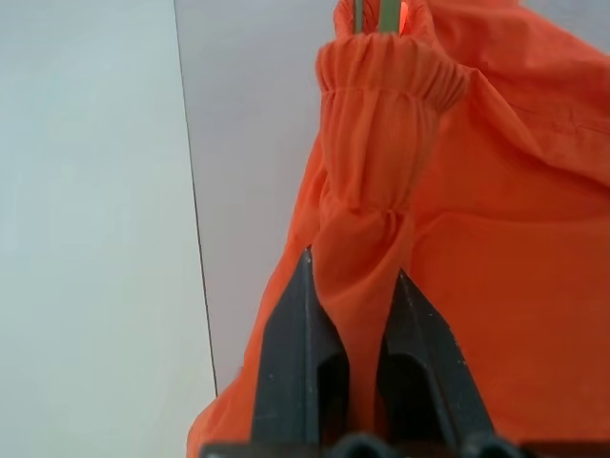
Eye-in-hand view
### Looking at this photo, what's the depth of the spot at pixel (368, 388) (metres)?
0.065 metres

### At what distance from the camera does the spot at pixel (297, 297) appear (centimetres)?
6.8 centimetres

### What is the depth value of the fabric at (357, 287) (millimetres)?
65 millimetres

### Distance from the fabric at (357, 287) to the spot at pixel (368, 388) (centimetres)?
1.8 centimetres

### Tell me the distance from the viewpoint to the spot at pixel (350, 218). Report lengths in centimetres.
6.6 centimetres

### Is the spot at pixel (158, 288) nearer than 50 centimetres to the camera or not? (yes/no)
Yes

